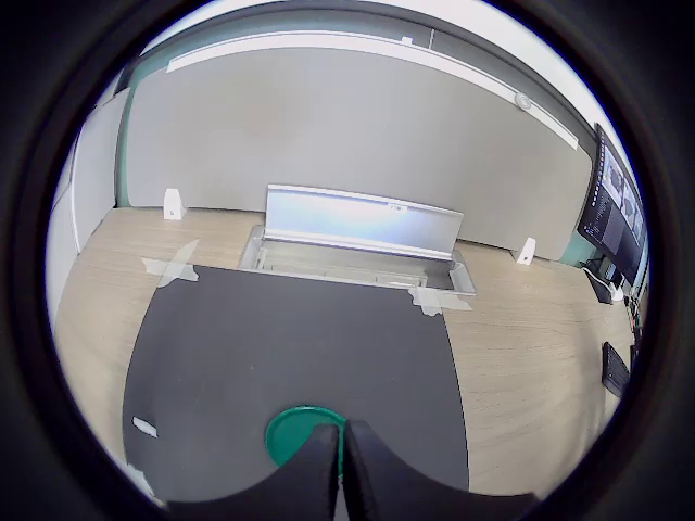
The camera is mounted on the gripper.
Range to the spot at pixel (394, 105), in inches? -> Close to 14.5 inches.
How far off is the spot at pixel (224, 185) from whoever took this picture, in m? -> Around 0.447 metres.
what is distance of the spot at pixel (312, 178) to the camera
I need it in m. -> Roughly 0.449 metres from the viewpoint.
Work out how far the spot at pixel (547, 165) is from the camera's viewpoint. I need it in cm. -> Roughly 40.3 centimetres from the viewpoint.
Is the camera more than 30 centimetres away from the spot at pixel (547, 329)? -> Yes.
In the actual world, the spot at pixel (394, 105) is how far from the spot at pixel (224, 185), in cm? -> Straight line: 29.5 centimetres.
